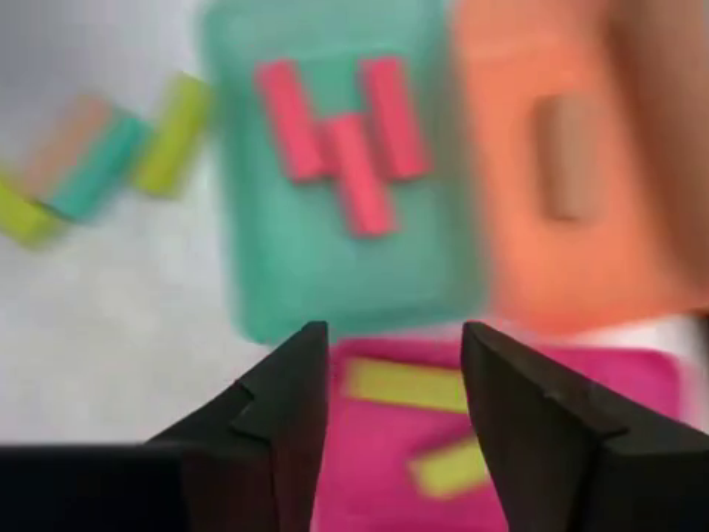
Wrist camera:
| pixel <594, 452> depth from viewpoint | 2.4 in |
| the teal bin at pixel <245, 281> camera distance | 11.1 in |
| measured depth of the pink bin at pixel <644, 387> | 10.1 in |
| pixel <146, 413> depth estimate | 11.8 in |
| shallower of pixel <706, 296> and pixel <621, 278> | Pixel <706, 296> |
